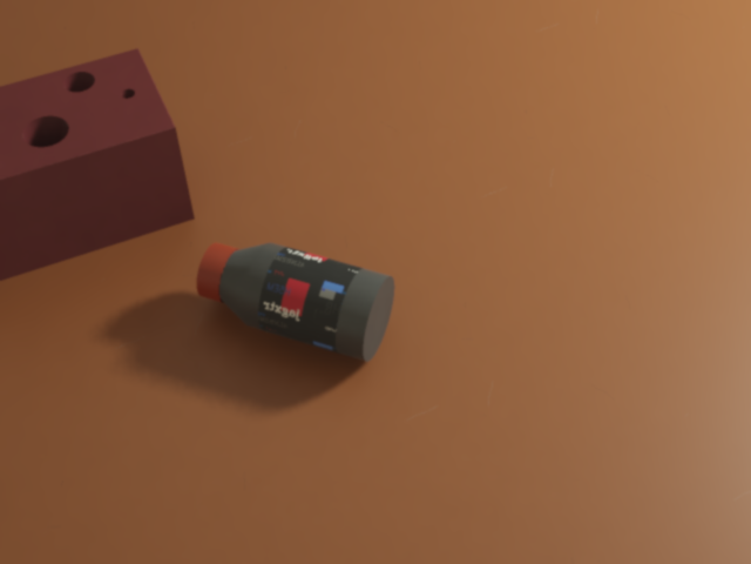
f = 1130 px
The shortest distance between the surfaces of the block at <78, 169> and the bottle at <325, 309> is 5.0 centimetres.
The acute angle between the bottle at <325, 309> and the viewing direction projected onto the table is 68°.
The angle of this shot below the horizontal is 50°.
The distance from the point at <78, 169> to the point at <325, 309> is 15.5 centimetres.
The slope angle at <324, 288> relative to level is 18°.
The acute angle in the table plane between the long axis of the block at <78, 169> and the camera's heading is 68°.
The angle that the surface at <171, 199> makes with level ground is 90°.
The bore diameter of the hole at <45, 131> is 2.5 centimetres.
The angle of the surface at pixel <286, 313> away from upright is 27°.
